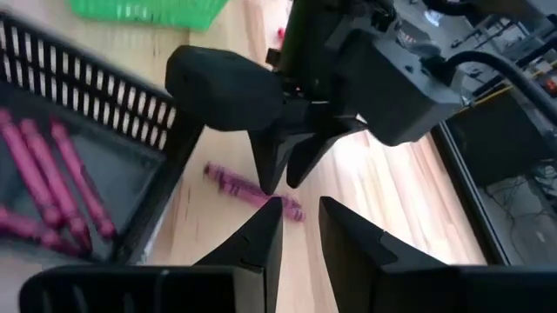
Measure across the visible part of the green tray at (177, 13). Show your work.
Actual size ≈ 12.3 cm
Opposite edges: (80, 15), (217, 15)
Size in pixels = 217 − 80 = 137 px
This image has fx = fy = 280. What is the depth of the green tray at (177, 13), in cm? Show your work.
Depth = focal length × actual size / size in pixels = 280 × 12.3 / 137 = 25.1 cm
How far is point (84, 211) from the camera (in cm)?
17.2
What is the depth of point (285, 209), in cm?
24.6
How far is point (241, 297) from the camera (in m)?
0.042
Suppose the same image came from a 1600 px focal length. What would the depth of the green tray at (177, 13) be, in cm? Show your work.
Depth = focal length × actual size / size in pixels = 1600 × 12.3 / 137 = 143.6 cm
